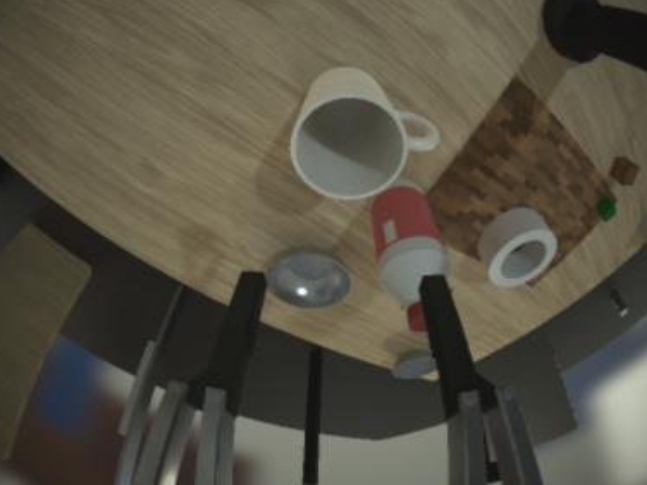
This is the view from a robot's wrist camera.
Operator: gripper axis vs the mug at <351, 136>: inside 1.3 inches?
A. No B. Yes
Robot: B
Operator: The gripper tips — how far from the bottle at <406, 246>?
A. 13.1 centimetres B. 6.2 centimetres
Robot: A
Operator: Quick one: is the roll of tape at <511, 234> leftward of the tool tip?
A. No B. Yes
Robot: A
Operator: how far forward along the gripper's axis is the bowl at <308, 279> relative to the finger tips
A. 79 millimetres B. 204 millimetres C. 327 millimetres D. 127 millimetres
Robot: B
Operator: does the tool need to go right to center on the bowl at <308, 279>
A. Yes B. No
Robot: B
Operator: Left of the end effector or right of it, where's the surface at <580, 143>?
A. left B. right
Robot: B
